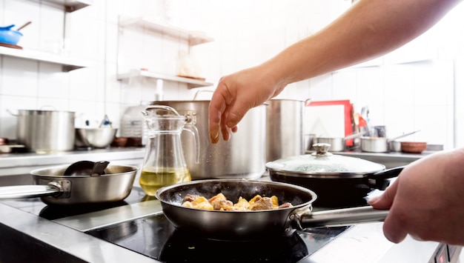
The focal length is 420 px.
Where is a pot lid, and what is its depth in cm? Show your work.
Pixel: (324, 165)
Edges: (266, 164), (385, 167)
Span in pixels = sqrt((385 - 266)**2 + (167 - 164)**2) = 119 px
True span ~ 27.2 cm
Depth = focal length * true span / span in pixels = 420 * 27.2 / 119 = 96.0 cm
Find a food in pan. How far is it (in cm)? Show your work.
Pixel: (230, 205)
Edges: (182, 201), (291, 204)
Span in pixels = sqrt((291 - 182)**2 + (204 - 201)**2) = 109 px
True span ~ 18.8 cm
Depth = focal length * true span / span in pixels = 420 * 18.8 / 109 = 72.4 cm
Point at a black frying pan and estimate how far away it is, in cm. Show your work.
Pixel: (253, 219)
Edges: (162, 206), (385, 217)
Span in pixels = sqrt((385 - 162)**2 + (217 - 206)**2) = 223 px
True span ~ 34.5 cm
Depth = focal length * true span / span in pixels = 420 * 34.5 / 223 = 65.0 cm
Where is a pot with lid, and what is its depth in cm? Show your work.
Pixel: (333, 175)
Edges: (266, 167), (389, 181)
Span in pixels = sqrt((389 - 266)**2 + (181 - 167)**2) = 124 px
True span ~ 27.5 cm
Depth = focal length * true span / span in pixels = 420 * 27.5 / 124 = 93.1 cm
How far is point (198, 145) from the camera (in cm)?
109.3
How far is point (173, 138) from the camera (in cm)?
99.0
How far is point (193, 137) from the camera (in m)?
1.119
